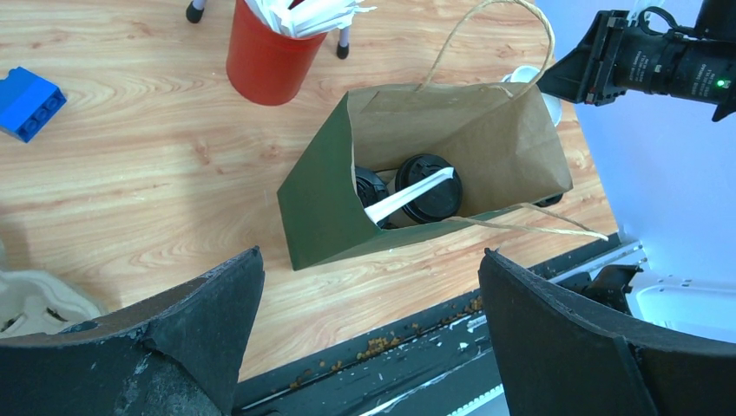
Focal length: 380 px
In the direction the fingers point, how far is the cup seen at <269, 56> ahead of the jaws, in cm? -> 32.6 cm
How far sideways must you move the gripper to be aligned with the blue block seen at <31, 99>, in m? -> Left: 0.356 m
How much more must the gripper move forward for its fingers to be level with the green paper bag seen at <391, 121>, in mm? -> 216 mm
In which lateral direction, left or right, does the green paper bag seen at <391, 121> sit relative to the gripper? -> Right
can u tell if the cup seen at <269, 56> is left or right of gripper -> Left
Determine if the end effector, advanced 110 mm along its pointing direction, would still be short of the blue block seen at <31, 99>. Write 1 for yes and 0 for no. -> 1
